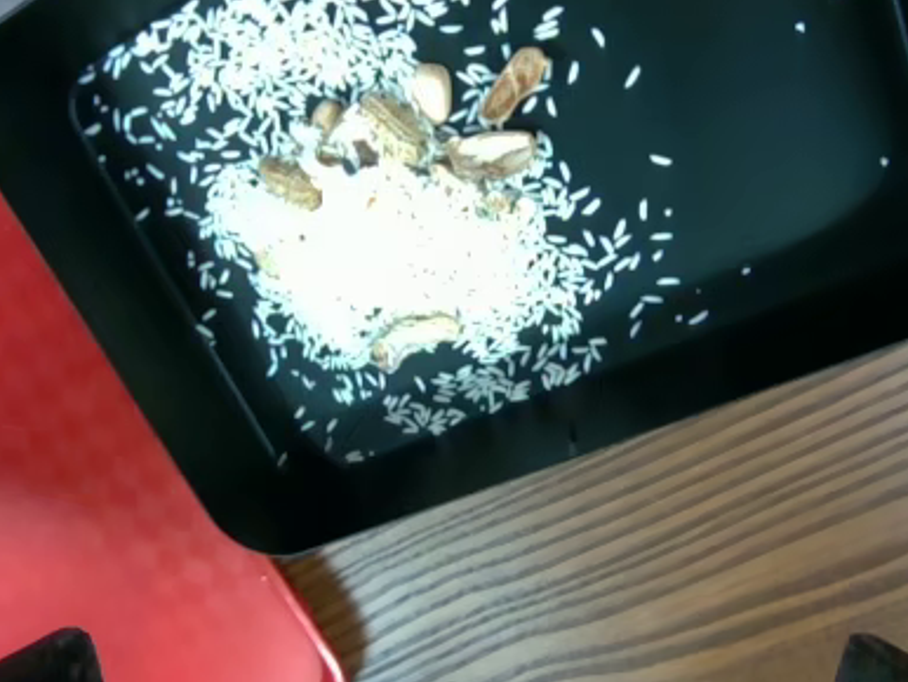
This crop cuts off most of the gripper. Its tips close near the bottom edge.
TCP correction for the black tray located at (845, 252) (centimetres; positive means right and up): (12.0, 1.0)
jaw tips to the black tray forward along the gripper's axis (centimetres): 16.7
